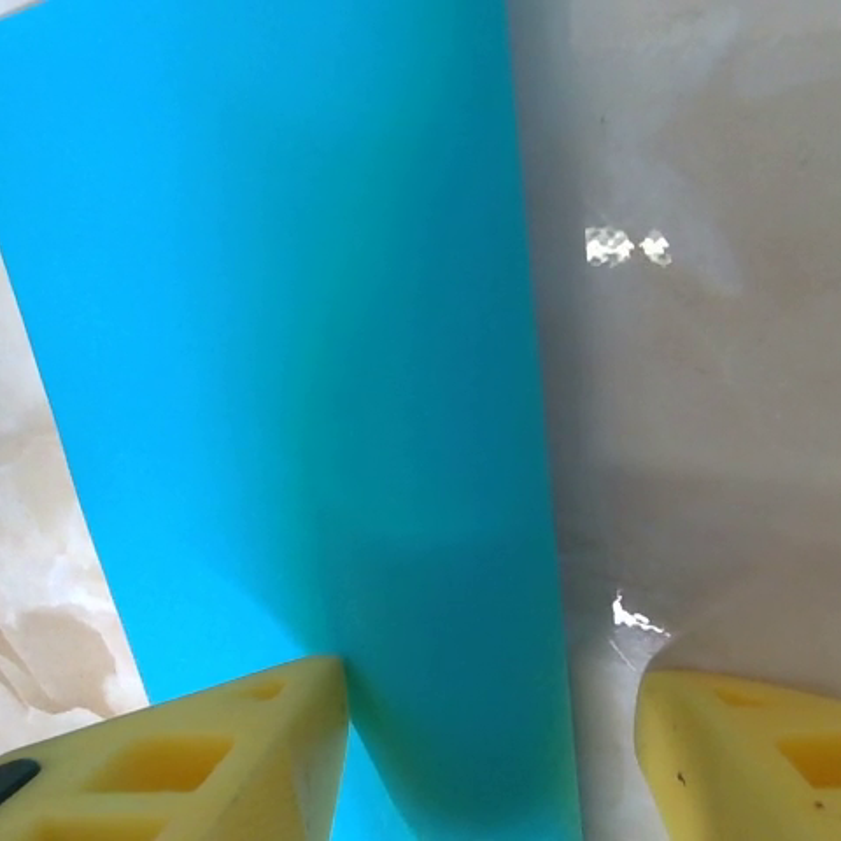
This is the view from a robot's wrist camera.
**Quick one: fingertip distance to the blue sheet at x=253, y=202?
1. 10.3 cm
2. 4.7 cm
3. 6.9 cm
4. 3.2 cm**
3. 6.9 cm

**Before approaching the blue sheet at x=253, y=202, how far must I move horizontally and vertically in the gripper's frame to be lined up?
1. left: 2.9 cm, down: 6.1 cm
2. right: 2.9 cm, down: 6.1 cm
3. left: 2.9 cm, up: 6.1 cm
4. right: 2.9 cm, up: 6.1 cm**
3. left: 2.9 cm, up: 6.1 cm

